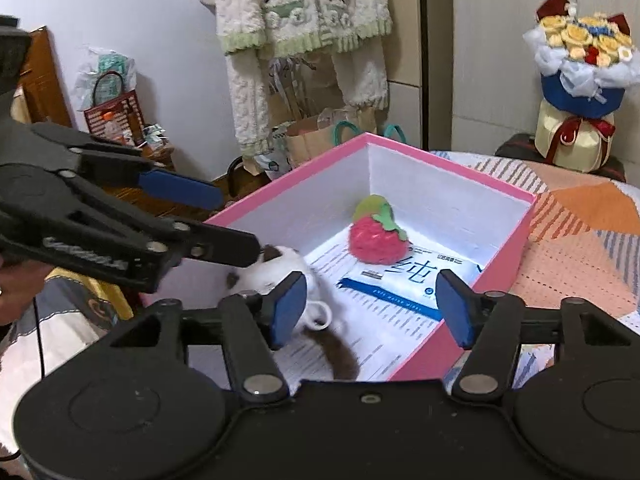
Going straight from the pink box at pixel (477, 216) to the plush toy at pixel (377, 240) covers 102 mm.
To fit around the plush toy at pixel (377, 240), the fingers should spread 54 mm.
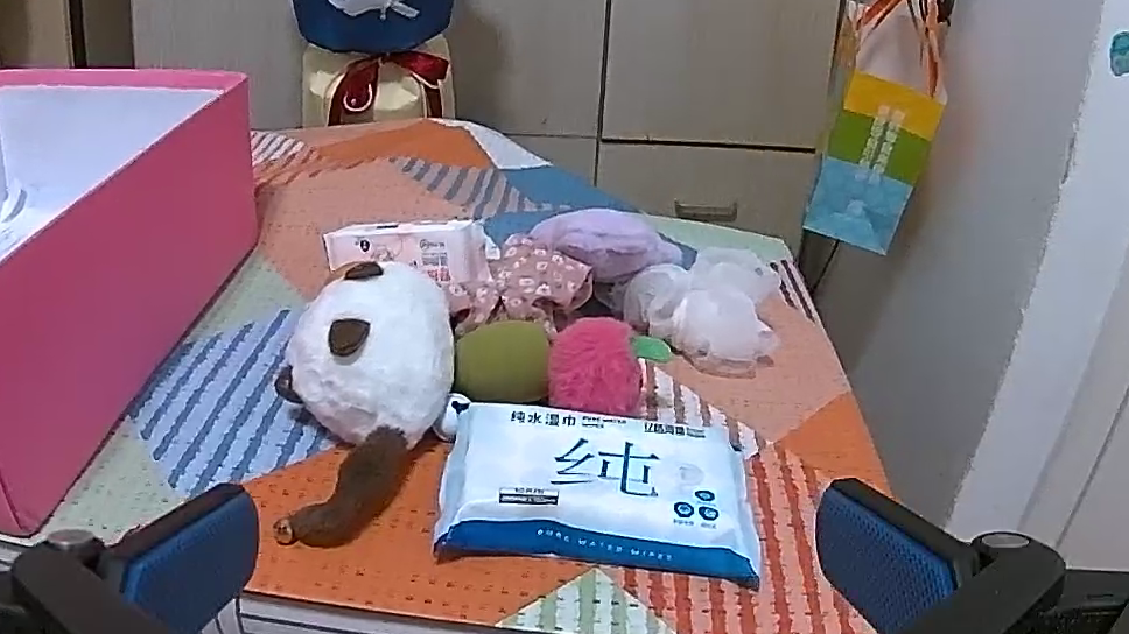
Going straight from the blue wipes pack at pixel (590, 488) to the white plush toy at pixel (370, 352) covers 105 mm.
